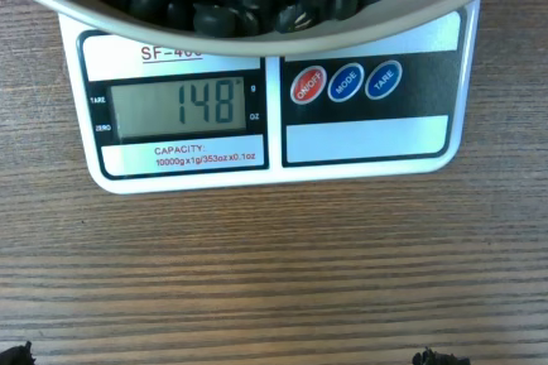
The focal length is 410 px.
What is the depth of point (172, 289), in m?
0.20
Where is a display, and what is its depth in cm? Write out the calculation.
Pixel: (182, 106)
Opposite edges: (114, 112), (244, 103)
Span in the image = √((244 - 114)² + (112 - 103)²) = 130 px
Real span ≈ 5.0 cm
Distance from the camera = focal length × real span / span in the image = 410 × 5.0 / 130 = 15.8 cm
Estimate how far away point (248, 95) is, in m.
0.16
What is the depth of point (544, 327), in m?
0.21
